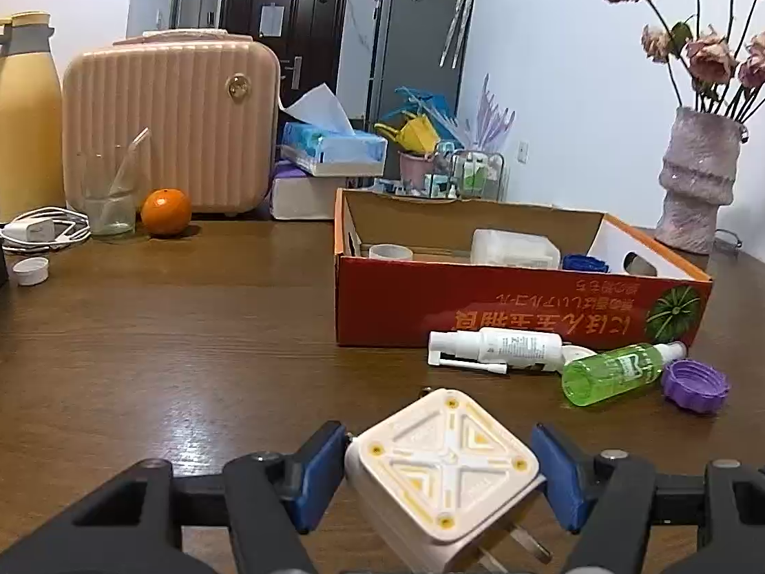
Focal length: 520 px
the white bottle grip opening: 1.2 inches.
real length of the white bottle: 3.8 inches.
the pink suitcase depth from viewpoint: 21.8 inches.
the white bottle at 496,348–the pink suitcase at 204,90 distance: 19.2 inches.
